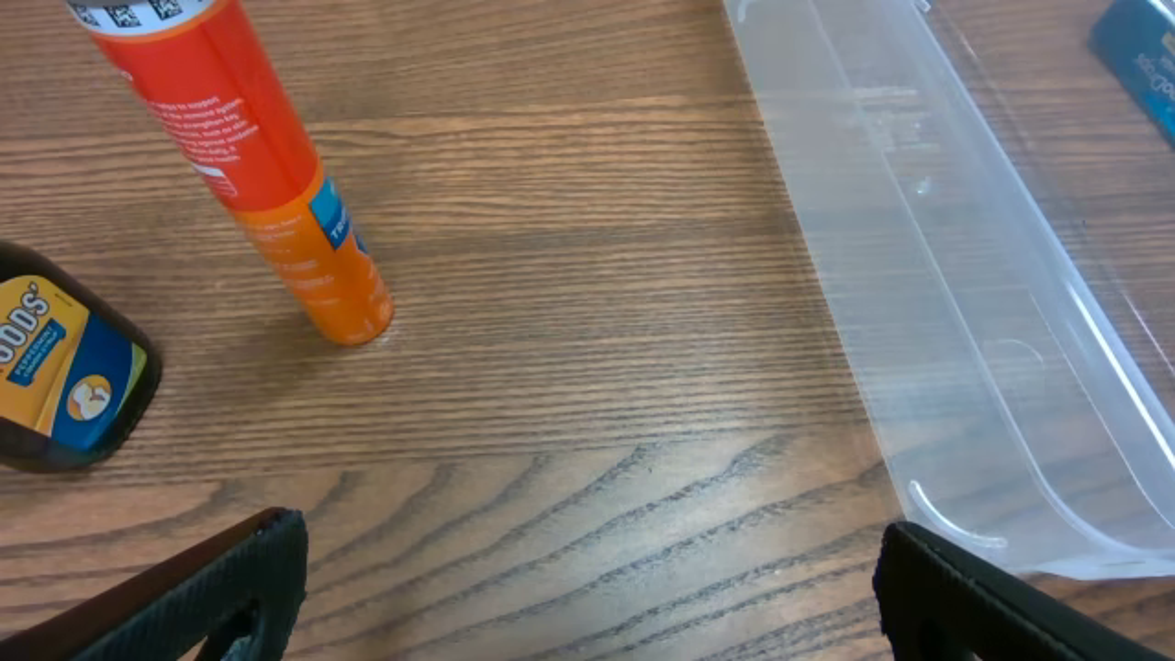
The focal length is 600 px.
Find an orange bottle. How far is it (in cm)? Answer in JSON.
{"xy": [180, 44], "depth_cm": 11.9}
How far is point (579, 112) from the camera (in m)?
0.270
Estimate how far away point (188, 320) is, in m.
0.217
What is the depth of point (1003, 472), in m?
0.193
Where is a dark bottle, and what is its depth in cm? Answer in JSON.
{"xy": [79, 358], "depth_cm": 17.4}
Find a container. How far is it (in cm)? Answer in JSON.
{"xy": [977, 156], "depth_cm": 26.1}
